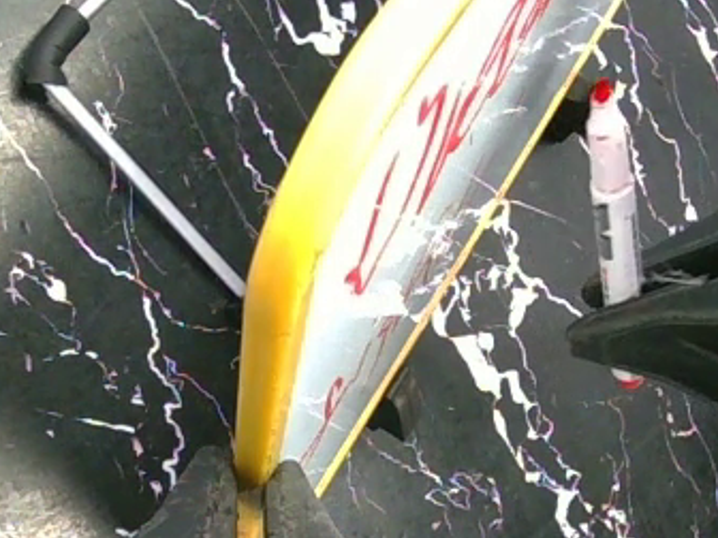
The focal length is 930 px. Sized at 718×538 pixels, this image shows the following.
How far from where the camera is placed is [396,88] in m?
0.08

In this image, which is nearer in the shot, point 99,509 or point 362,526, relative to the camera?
point 99,509

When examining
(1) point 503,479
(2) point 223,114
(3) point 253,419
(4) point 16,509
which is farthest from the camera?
(1) point 503,479

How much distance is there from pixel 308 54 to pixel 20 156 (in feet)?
0.36

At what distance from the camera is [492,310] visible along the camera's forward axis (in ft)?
1.21

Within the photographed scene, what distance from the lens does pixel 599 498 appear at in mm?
393

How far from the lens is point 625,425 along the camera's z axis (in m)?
0.41

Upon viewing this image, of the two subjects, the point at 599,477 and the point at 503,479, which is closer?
the point at 503,479

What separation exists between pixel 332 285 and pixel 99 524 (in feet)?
0.64

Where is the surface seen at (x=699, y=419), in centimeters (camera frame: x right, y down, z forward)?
(15.4, 7.0, 43.3)

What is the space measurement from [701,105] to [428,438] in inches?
8.48

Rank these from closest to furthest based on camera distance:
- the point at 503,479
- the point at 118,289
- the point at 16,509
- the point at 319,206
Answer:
the point at 319,206, the point at 16,509, the point at 118,289, the point at 503,479

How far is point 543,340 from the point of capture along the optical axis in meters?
0.38

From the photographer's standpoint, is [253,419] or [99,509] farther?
[99,509]

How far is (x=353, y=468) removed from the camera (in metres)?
0.33

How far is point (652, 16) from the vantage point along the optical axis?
434 mm

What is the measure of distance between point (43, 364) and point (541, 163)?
21.8 centimetres

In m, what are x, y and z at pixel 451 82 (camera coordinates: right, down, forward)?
(0.011, -0.022, 0.115)

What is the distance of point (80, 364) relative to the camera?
27.5cm

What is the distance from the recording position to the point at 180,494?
116 mm

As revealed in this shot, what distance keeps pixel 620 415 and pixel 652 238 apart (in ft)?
0.26

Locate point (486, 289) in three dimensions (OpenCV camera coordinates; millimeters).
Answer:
(49, 9, 367)
